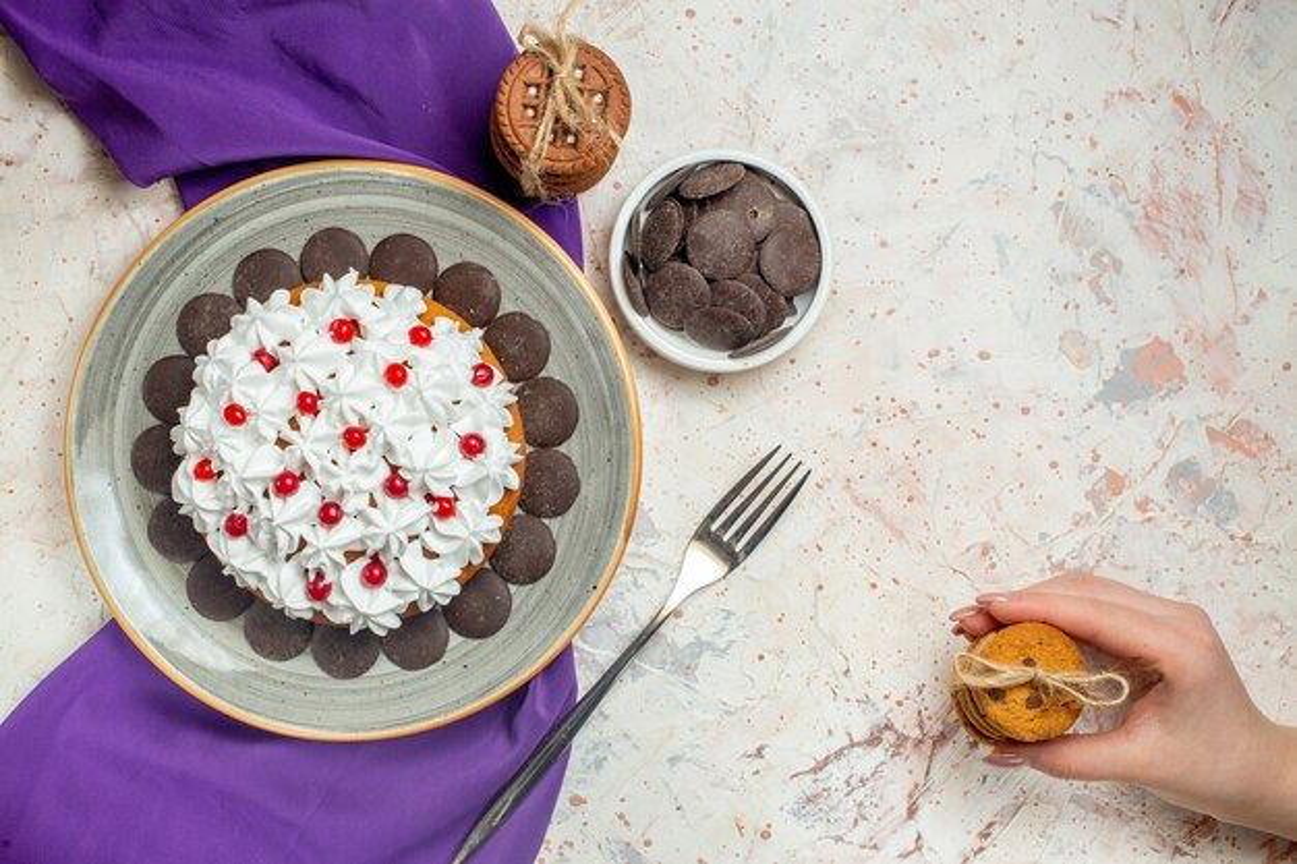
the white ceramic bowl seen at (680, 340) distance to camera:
0.669 metres
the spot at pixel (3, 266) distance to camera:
0.663 metres
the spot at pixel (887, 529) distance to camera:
0.688 metres
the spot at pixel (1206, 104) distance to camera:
0.701 metres
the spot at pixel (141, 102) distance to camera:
0.636 metres
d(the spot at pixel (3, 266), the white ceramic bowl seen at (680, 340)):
0.254 metres
